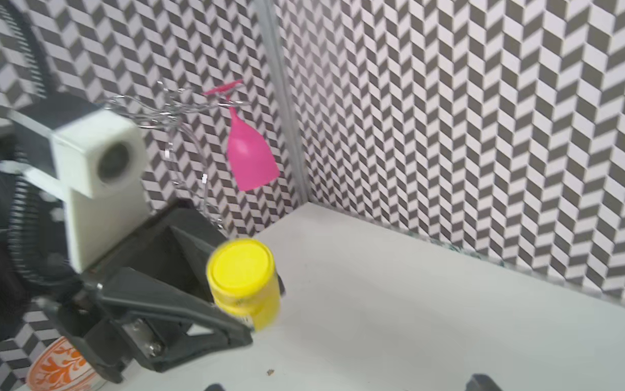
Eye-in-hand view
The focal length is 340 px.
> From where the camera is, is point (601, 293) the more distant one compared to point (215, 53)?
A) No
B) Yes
A
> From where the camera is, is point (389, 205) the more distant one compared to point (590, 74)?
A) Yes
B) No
A
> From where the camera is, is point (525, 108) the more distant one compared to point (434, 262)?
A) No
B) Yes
A
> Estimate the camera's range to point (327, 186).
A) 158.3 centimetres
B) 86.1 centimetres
B
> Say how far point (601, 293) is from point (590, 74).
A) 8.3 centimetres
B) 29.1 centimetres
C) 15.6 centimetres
B
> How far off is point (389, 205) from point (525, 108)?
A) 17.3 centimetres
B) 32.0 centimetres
B
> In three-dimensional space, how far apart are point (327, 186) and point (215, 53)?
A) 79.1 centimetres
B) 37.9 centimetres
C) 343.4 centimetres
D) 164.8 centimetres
B
